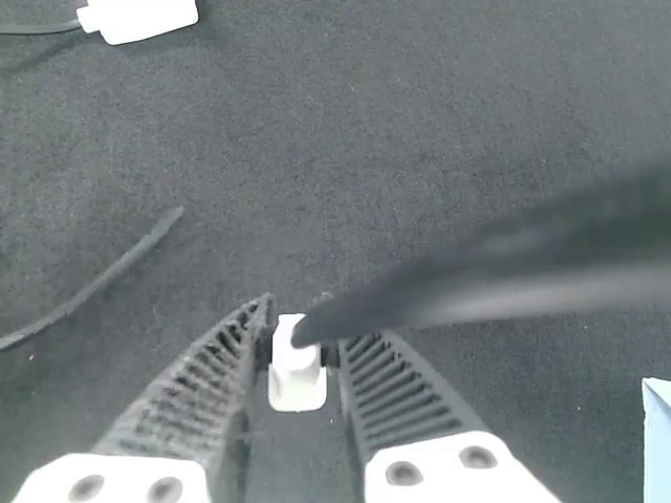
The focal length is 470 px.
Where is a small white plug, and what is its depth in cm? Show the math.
Location: (124, 21)
Opposite edges: (81, 22), (195, 22)
Size in the image = 195 − 81 = 114 px
Physical size ≈ 5.5 cm
Depth = focal length × physical size / size in the image = 470 × 5.5 / 114 = 22.7 cm
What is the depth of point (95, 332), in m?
0.21
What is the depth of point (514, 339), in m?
0.23
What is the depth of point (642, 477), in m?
0.22
